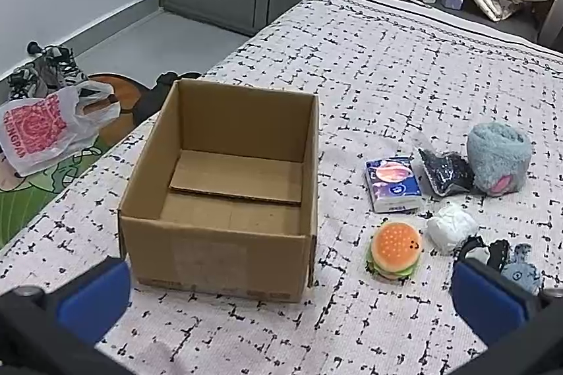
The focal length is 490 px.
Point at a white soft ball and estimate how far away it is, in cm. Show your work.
Location: (451, 226)
Opposite edges: (430, 243), (467, 213)
Size in pixels = √((467 − 430)² + (243 − 213)²) = 48 px
True size ≈ 4.9 cm
Depth = focal length × true size / size in pixels = 490 × 4.9 / 48 = 50.0 cm
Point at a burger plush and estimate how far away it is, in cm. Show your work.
Location: (393, 248)
Opposite edges: (385, 279), (404, 222)
Size in pixels = √((404 − 385)² + (279 − 222)²) = 60 px
True size ≈ 6.0 cm
Depth = focal length × true size / size in pixels = 490 × 6.0 / 60 = 49.0 cm
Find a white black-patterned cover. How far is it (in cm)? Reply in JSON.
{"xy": [431, 73], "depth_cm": 76.8}
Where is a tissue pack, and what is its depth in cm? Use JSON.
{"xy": [391, 182], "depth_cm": 53.3}
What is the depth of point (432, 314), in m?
0.423
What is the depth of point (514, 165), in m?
0.504
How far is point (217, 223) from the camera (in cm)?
48.9
